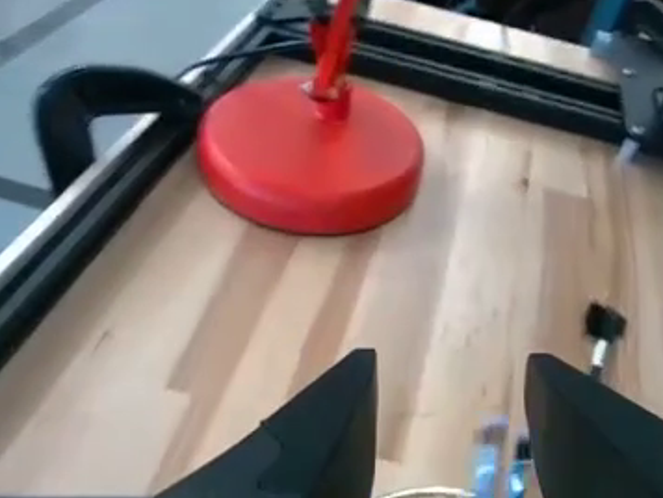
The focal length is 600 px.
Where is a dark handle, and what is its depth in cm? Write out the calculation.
Location: (90, 93)
Edges: (39, 144), (163, 76)
Apparent span = √((163 - 39)² + (144 - 76)²) = 141 px
Actual span ≈ 8.8 cm
Depth = focal length · actual span / apparent span = 600 · 8.8 / 141 = 37.4 cm
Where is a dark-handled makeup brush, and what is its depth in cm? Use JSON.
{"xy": [604, 320], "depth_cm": 35.0}
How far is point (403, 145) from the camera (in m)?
0.399
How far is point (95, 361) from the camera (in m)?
0.278
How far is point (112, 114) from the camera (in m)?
0.372
